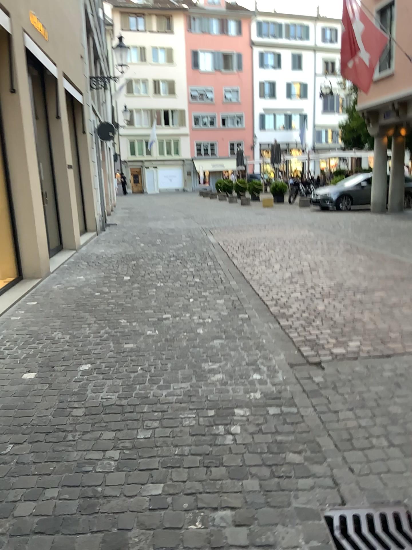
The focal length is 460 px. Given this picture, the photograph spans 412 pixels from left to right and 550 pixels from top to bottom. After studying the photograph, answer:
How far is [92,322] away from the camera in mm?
4449

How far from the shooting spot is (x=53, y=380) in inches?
125

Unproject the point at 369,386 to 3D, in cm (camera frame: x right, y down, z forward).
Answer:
(105, 76, 294)

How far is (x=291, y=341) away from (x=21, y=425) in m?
2.22

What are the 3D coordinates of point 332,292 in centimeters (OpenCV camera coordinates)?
(137, 25, 493)

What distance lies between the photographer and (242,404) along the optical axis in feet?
9.15

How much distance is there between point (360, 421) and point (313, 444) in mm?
372

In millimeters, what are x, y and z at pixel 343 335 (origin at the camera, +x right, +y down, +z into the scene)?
(1198, 573, 3967)

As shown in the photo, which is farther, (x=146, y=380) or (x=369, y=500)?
(x=146, y=380)

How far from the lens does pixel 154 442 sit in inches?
93.6

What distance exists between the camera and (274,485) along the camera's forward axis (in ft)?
6.68

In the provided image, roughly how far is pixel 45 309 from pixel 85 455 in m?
2.92

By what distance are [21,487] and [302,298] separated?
11.2 feet

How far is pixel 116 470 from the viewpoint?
2152 millimetres

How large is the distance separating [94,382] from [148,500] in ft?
4.30

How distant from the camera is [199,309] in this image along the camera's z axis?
4.74 metres

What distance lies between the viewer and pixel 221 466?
7.12 feet

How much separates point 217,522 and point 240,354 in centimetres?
183

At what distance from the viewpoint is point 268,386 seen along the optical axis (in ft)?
9.90
